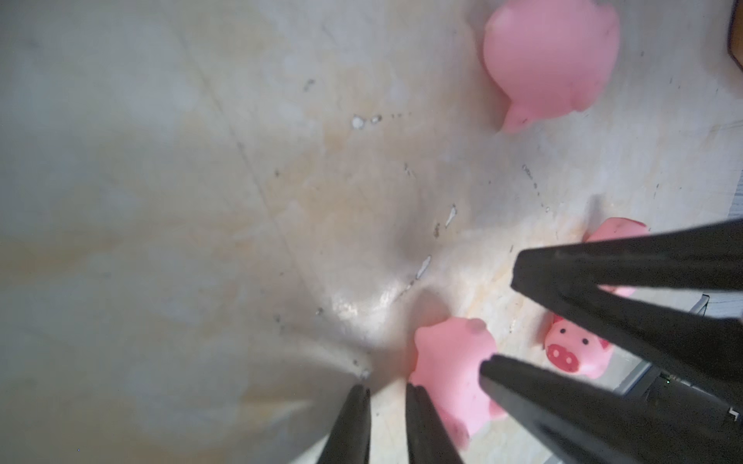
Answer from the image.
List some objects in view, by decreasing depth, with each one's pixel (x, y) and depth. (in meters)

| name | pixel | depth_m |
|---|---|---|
| pink pig toy | [451, 352] | 0.088 |
| pink pig toy | [552, 58] | 0.078 |

